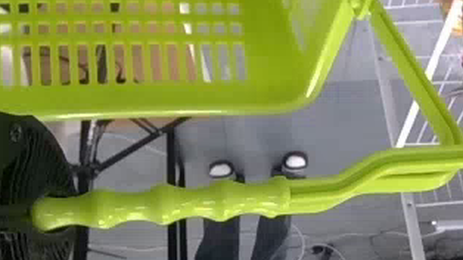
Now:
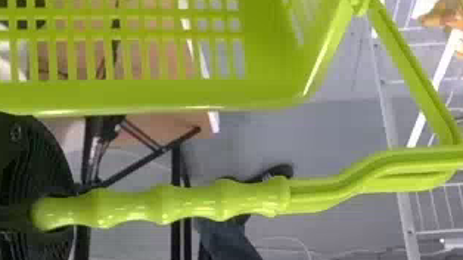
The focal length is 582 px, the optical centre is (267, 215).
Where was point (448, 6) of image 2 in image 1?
out of view
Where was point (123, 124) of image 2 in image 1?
hidden
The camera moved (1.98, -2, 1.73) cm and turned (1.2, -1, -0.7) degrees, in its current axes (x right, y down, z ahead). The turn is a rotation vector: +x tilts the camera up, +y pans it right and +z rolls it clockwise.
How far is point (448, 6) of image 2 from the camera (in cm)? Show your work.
In image 1: out of view, so can't triangulate
Depth: about 50.1 cm
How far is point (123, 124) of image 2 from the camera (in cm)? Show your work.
In image 1: hidden, so can't triangulate
Depth: about 156.7 cm
